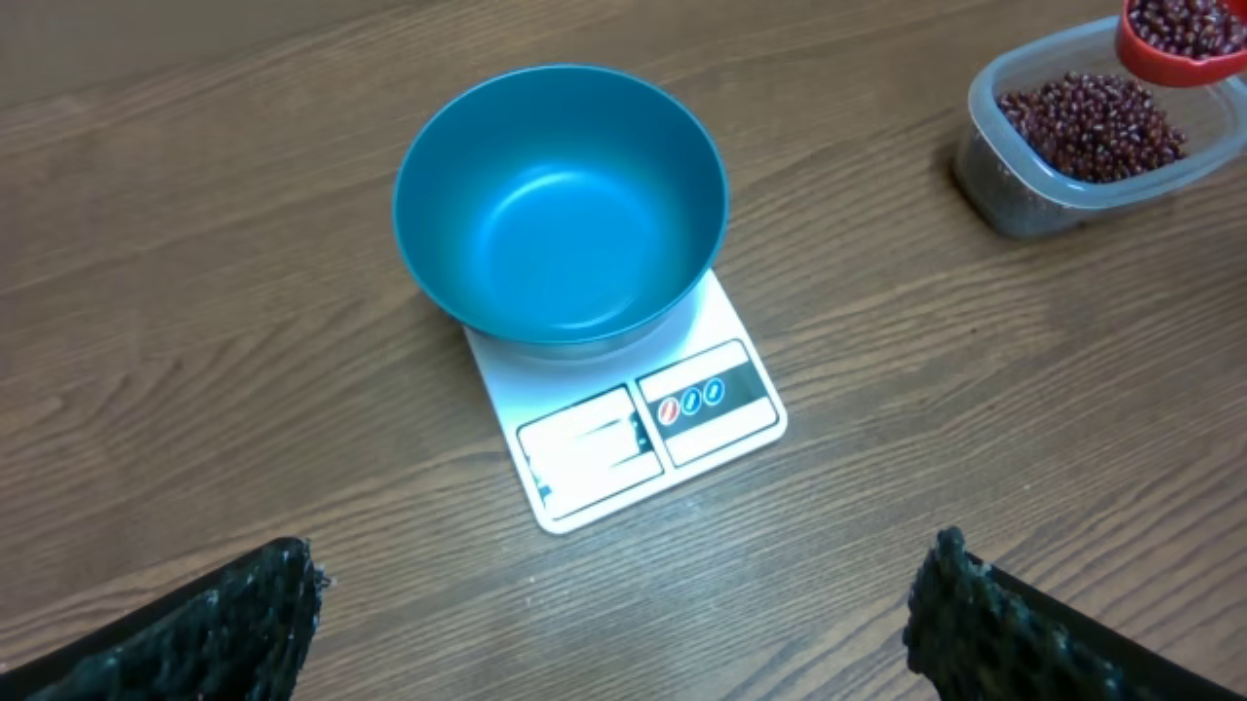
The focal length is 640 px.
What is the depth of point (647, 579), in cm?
34.2
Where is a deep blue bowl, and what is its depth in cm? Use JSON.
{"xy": [560, 187], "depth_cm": 38.7}
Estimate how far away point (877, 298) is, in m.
0.409
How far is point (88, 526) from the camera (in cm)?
34.9
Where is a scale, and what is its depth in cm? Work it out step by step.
Pixel: (626, 419)
Opposite edges: (505, 436), (749, 338)
Span in the image = sqrt((749 - 505)^2 + (436 - 338)^2) = 263 px
Real span: about 15.1 cm
Distance from the camera = focal length * real span / span in the image = 640 * 15.1 / 263 = 36.7 cm
